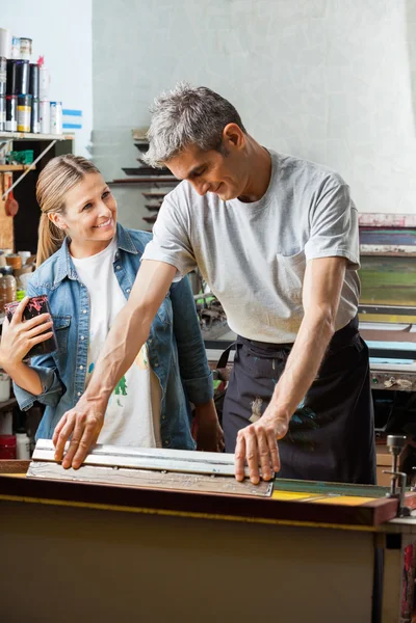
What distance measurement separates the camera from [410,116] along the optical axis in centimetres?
505

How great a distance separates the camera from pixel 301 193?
2023 mm

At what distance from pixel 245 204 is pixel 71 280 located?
0.56 metres

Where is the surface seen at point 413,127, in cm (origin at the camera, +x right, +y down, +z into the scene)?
(119, -107, 506)

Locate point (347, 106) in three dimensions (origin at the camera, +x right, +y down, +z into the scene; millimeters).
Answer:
(818, -1201, 5109)

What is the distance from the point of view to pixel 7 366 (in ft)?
7.27

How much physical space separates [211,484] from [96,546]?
0.23 meters

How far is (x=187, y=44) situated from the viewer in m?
5.30

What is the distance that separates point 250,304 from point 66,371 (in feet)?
1.77

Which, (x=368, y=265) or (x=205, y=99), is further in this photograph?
(x=368, y=265)

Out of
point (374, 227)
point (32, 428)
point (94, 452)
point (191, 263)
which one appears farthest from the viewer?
point (374, 227)

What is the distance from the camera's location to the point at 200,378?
2455mm

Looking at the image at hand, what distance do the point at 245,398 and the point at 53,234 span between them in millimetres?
757

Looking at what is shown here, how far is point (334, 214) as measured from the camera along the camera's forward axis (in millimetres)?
1957

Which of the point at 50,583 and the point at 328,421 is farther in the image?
the point at 328,421

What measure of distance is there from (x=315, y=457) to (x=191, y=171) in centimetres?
84

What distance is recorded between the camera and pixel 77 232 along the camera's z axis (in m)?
2.41

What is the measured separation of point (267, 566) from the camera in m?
1.44

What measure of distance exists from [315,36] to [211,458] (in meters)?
4.01

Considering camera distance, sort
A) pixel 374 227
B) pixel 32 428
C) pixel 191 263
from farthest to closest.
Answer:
pixel 374 227 → pixel 32 428 → pixel 191 263

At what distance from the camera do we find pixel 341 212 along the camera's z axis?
1962 millimetres

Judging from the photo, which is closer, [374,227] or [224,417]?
[224,417]

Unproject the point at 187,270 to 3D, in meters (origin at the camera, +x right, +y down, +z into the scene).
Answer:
(-0.05, -0.10, 2.19)
